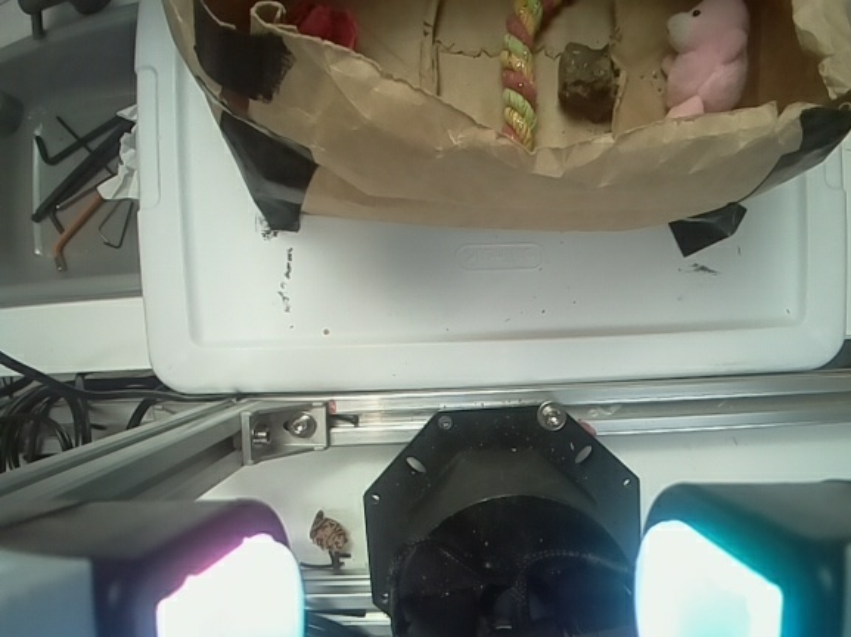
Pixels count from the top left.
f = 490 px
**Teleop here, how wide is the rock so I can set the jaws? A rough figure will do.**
Around 3 cm

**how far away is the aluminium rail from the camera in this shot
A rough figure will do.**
Around 30 cm

